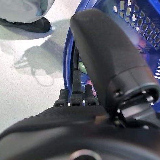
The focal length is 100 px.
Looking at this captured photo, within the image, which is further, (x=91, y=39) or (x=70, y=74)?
(x=70, y=74)

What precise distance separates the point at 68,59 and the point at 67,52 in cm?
1.2

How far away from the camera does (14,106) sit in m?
0.51

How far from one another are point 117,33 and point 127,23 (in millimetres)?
315

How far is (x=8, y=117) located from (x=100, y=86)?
0.60 m

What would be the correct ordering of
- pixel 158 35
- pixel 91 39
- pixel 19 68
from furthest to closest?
pixel 19 68 → pixel 158 35 → pixel 91 39

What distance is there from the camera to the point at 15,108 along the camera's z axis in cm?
51.5

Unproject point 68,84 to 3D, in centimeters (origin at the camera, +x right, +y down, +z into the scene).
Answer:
(-2.1, 0.8, 19.1)

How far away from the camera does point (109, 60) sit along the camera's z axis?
58 millimetres

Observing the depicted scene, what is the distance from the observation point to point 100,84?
6.1 centimetres

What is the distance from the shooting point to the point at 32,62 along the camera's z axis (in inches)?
19.20

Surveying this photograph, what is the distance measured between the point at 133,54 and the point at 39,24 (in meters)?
0.48

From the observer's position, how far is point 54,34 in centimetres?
48.2

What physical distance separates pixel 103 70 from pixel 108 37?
25 millimetres

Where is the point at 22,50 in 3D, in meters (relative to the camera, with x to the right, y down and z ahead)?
(-0.256, -0.132, 0.466)

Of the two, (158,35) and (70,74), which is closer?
(70,74)

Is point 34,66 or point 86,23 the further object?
point 34,66

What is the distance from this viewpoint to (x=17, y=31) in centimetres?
44.4

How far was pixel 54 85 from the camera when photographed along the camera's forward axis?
54.1 centimetres

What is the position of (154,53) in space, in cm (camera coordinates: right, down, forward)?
(33.3, -11.9, 43.4)

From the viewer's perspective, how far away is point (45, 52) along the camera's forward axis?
1.617 ft

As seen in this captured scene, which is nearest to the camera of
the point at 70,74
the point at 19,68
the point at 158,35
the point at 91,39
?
the point at 91,39

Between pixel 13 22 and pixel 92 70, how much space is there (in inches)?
18.80
